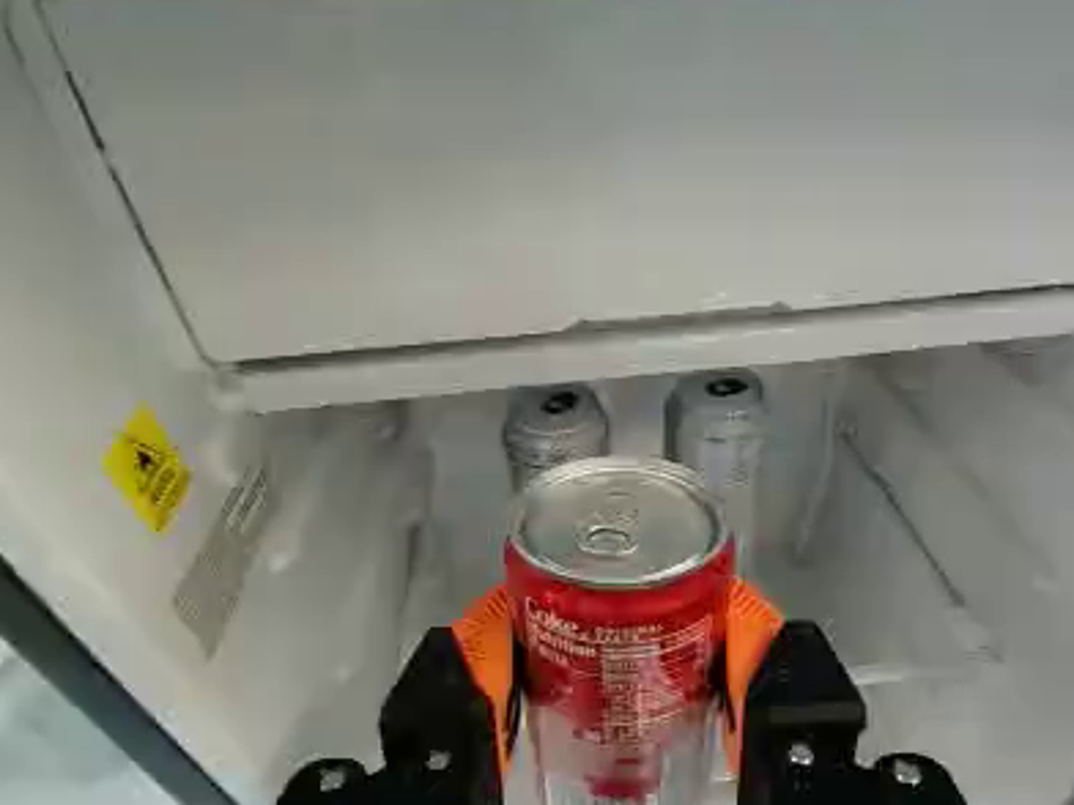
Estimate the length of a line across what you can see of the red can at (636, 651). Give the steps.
Physical size ≈ 4.7 cm
Opposite edges: (527, 651), (716, 651)
Size in pixels = 716 − 527 = 189 px
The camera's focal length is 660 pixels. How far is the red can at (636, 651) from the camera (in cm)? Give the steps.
Distance from the camera = focal length × physical size / size in pixels = 660 × 4.7 / 189 = 16.4 cm
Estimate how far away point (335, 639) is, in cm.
33.8
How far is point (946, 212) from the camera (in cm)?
22.4
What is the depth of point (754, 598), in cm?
17.9
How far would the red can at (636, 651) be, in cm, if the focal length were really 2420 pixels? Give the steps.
Distance from the camera = focal length × physical size / size in pixels = 2420 × 4.7 / 189 = 60.2 cm
